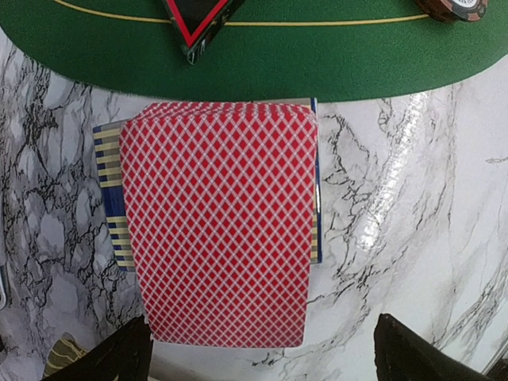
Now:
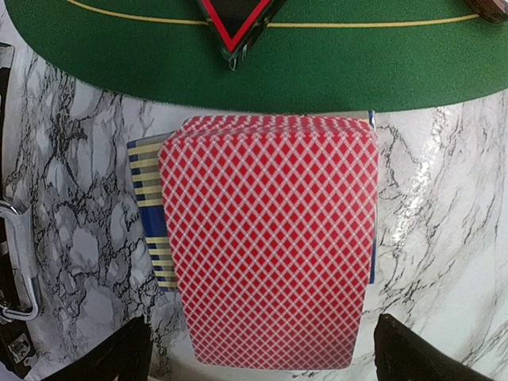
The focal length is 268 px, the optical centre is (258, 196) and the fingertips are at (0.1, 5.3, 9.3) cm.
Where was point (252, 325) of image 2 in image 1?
[208, 304]
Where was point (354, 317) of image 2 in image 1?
[305, 298]
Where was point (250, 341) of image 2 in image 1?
[207, 321]
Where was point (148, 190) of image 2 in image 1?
[109, 172]
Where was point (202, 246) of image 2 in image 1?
[161, 225]
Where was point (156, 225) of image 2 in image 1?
[116, 204]
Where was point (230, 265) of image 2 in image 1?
[187, 244]
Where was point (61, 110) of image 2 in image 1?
[35, 100]
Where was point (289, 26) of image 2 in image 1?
[244, 25]
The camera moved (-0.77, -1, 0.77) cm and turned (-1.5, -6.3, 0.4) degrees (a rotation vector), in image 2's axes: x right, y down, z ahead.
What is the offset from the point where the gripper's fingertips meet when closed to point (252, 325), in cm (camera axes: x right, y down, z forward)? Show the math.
Match in image 1: (208, 304)
Lens distortion: too large to triangulate
Estimated depth ≈ 8.6 cm
Right of the camera ≈ -0.2 cm
Down from the camera ≈ 4.5 cm
From the fingertips = (right, down, depth) − fingertips = (-0.2, 4.5, 8.6) − (0.1, 5.3, 9.3) = (-0.3, -0.8, -0.7) cm
Between the fingers? maybe
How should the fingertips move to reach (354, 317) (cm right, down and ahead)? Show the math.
Match in image 1: (305, 298)
Lens distortion: too large to triangulate
Estimated depth ≈ 8.1 cm
Right of the camera ≈ 3.3 cm
Down from the camera ≈ 4.2 cm
From the fingertips = (right, down, depth) − fingertips = (3.3, 4.2, 8.1) − (0.1, 5.3, 9.3) = (3.2, -1.1, -1.2) cm
Between the fingers? maybe
